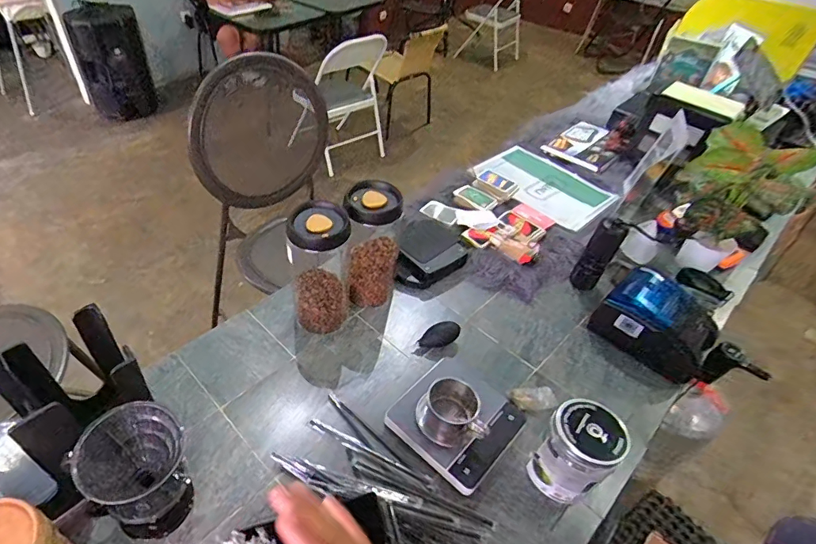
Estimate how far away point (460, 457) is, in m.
0.682
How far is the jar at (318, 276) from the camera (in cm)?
77.8
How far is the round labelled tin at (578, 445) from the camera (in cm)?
62.2
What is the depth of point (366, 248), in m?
0.782
